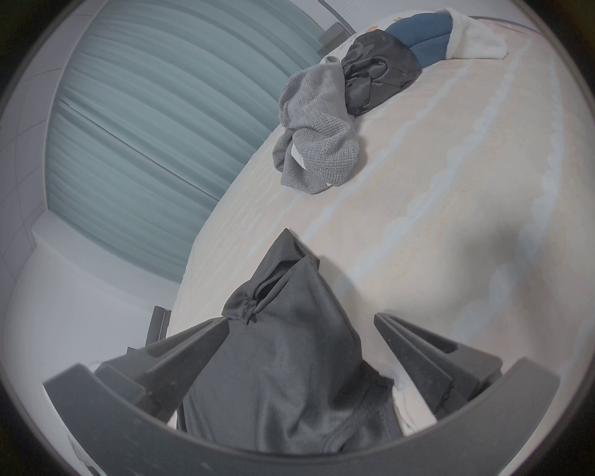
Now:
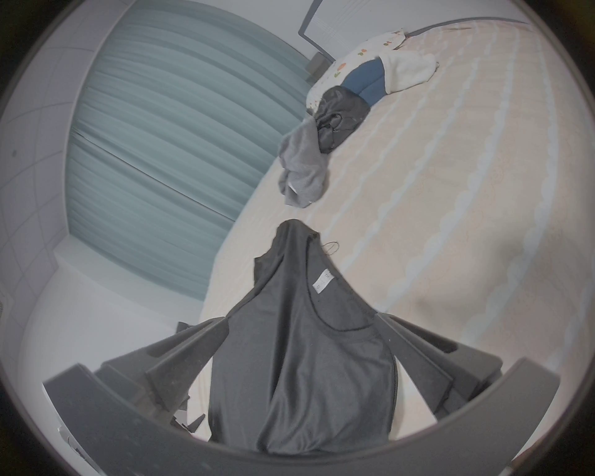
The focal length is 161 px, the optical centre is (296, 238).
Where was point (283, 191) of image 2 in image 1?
[279, 166]
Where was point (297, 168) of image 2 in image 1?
[315, 120]
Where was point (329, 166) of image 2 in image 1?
[362, 132]
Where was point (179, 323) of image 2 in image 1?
[157, 308]
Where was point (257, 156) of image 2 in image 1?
[253, 130]
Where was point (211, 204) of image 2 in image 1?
[195, 180]
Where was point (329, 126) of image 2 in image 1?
[366, 75]
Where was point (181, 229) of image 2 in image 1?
[161, 207]
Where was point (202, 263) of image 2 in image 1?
[183, 245]
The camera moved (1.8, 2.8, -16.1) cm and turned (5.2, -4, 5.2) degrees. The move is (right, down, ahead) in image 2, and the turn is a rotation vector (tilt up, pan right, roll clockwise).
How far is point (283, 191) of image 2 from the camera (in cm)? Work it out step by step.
In image 1: (279, 166)
Lens distortion: small
Corrected for the turn = (279, 166) rotated by (-5.2, 4, -5.2) degrees = (285, 184)
Parallax in y = 184 - 191 = -7 px, too small to triangulate
Estimated depth: about 49.4 cm
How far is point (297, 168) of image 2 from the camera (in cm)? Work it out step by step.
In image 1: (315, 120)
Lens distortion: too large to triangulate
Estimated depth: about 32.9 cm
